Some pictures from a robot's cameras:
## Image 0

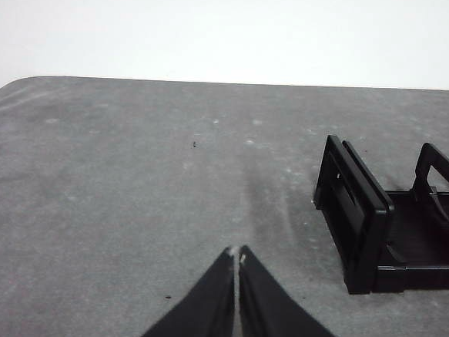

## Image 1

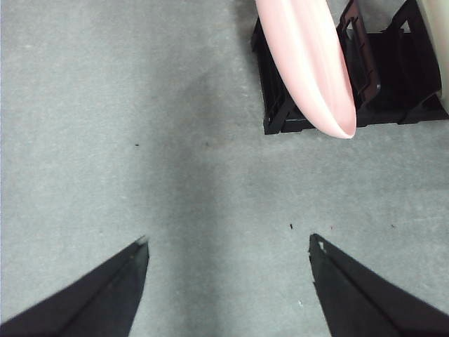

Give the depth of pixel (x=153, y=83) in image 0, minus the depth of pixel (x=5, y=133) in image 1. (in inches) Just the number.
14.9
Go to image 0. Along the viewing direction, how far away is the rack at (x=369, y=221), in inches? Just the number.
9.1
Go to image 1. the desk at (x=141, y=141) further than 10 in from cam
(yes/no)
Yes.
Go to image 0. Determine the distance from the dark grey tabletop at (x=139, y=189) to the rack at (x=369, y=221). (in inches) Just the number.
9.3
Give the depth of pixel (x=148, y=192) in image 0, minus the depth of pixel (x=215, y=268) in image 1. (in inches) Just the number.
2.6
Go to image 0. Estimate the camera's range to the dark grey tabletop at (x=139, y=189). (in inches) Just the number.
14.8
